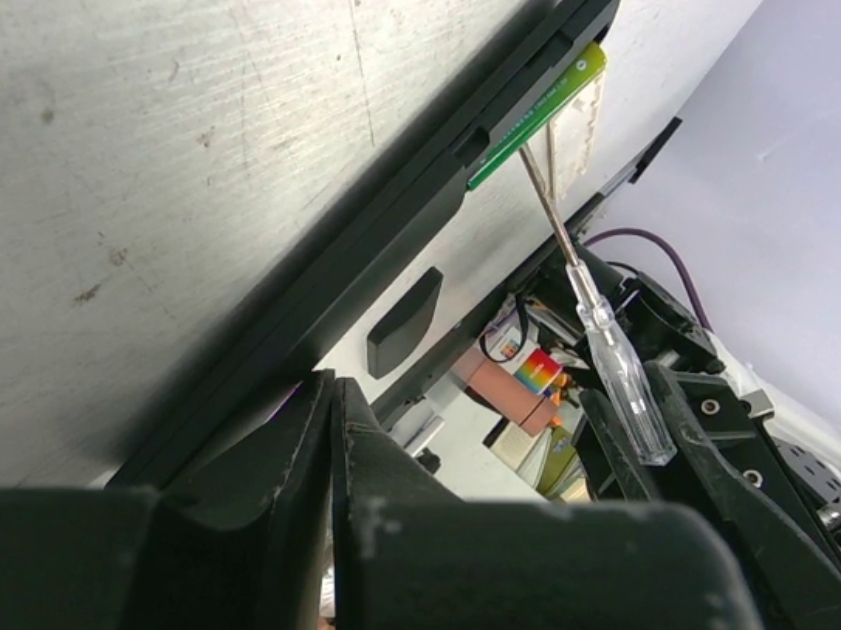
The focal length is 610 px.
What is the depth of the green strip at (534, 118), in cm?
13.5
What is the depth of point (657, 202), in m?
0.751
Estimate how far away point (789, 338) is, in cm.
73.0
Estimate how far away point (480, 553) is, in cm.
3.2
